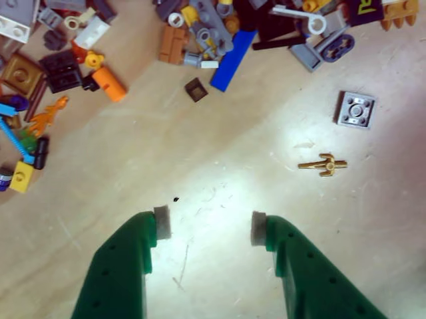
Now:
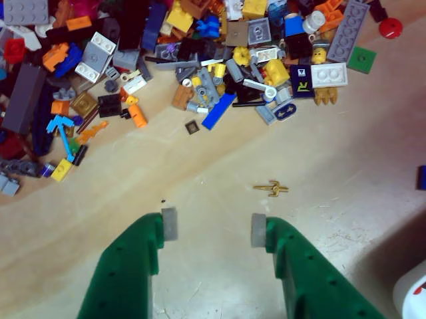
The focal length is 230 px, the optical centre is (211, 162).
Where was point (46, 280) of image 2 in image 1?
out of view
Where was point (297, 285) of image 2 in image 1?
on the gripper
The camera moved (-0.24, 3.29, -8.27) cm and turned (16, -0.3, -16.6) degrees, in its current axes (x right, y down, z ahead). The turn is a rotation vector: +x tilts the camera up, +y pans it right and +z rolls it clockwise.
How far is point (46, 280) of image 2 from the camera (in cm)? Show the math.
In image 1: out of view, so can't triangulate
Depth ≈ 19.7 cm
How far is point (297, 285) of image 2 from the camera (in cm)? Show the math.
In image 1: it moves with the camera, so can't triangulate
Depth ≈ 7.9 cm
